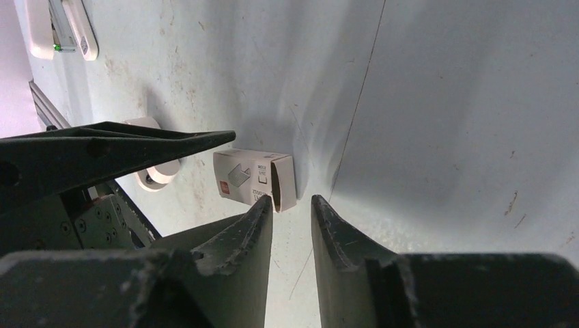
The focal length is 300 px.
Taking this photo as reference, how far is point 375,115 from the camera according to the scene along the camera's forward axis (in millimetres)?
125

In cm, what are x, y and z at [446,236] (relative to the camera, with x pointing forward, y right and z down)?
(11.9, 6.3, 2.9)

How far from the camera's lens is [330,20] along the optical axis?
0.126 m

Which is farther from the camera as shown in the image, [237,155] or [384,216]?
[237,155]

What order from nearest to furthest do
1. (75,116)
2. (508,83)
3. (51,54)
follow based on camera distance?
(508,83) < (51,54) < (75,116)

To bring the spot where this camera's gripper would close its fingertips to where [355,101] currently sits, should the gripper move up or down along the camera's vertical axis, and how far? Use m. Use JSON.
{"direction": "up", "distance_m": 0.046}

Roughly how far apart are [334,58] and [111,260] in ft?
0.391

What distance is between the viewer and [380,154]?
0.421 feet

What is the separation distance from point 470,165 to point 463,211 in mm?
19

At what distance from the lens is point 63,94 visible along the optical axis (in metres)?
0.455

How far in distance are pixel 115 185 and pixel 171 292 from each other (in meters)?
0.431

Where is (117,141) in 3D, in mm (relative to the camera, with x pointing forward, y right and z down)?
(124, -75, -10)

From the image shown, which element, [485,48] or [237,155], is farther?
[237,155]

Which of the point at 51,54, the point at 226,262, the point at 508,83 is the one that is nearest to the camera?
the point at 226,262

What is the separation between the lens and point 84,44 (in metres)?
0.305

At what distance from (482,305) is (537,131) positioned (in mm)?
86

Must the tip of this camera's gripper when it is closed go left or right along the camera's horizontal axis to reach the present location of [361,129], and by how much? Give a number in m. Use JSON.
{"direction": "right", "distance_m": 0.032}

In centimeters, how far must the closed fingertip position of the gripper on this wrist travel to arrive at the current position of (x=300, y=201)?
2.2

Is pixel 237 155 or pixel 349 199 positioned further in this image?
pixel 237 155

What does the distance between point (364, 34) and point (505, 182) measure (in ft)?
0.248

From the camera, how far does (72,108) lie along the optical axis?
0.443 meters

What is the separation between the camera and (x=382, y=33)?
0.372ft

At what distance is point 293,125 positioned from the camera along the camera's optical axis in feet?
0.516

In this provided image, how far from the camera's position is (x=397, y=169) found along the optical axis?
12.5 centimetres

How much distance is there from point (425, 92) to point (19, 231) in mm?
156

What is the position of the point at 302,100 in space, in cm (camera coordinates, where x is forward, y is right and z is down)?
(14.9, 0.5, -3.2)

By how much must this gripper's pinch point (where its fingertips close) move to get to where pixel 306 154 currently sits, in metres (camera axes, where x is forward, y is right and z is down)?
(0.008, 0.008, -0.023)
